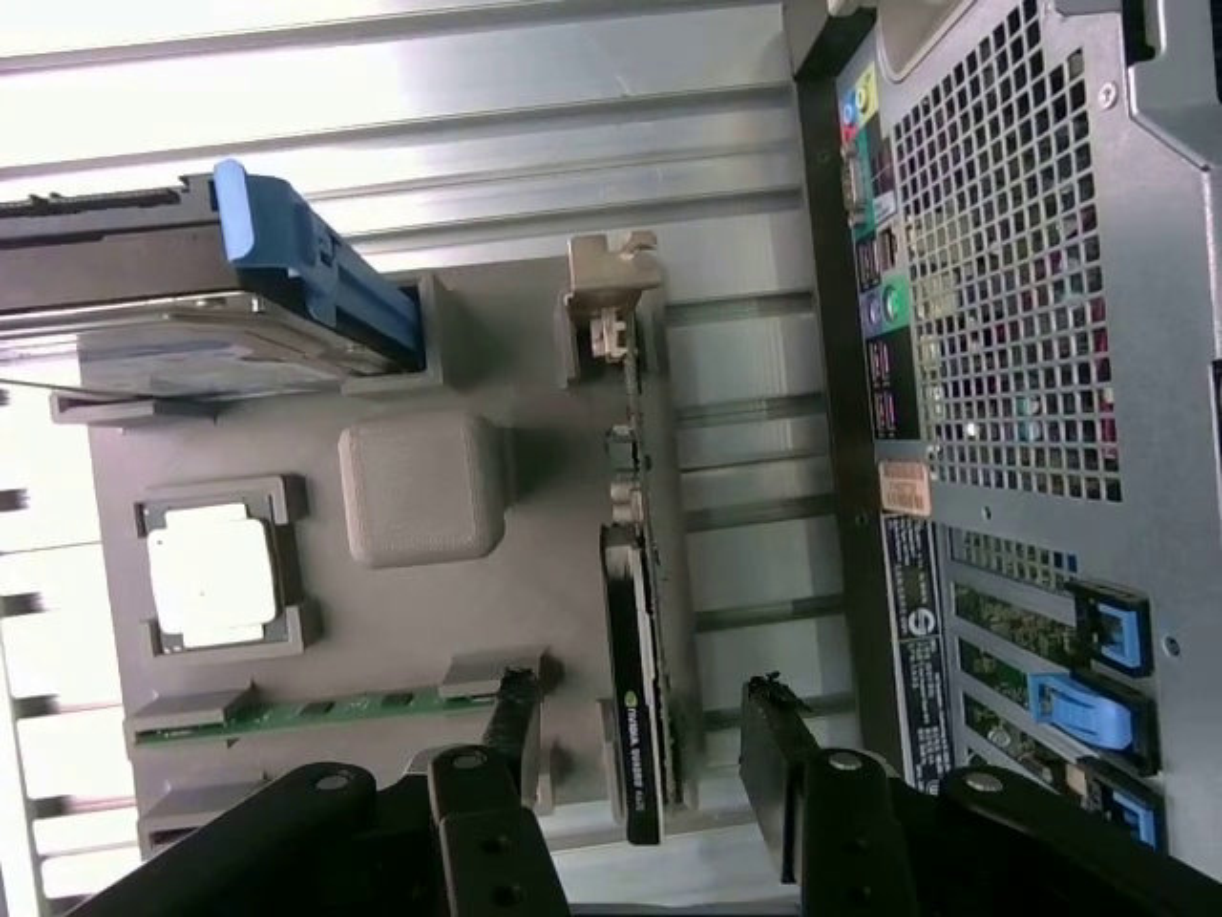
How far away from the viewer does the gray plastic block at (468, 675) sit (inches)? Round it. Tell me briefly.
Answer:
11 inches or so.
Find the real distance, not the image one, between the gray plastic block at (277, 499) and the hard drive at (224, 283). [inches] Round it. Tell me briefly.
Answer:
They're about 6 inches apart.
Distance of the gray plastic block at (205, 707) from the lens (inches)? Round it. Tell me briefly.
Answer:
It's 10 inches away.
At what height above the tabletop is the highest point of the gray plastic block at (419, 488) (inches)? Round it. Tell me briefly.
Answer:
Its top is 6 inches up.
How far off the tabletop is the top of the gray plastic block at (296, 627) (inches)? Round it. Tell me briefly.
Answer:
It reaches 1 inch.
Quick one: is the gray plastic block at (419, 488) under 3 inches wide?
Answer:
Yes.
